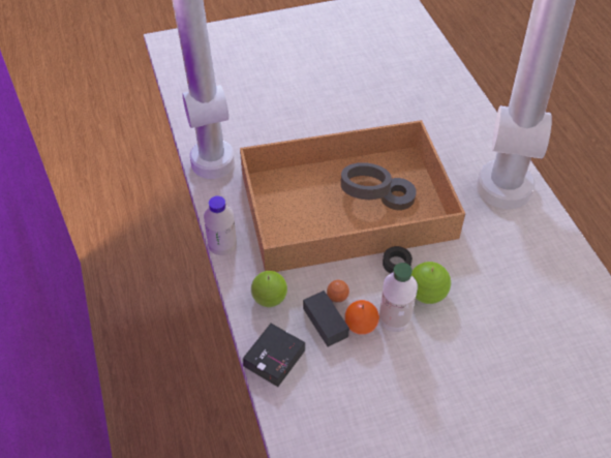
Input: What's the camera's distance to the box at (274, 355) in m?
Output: 1.27
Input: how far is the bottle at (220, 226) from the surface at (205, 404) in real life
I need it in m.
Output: 0.91
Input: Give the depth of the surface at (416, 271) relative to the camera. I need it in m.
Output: 1.34
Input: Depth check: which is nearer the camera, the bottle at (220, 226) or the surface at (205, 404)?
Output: bottle at (220, 226)
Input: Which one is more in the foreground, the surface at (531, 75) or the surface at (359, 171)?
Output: surface at (531, 75)
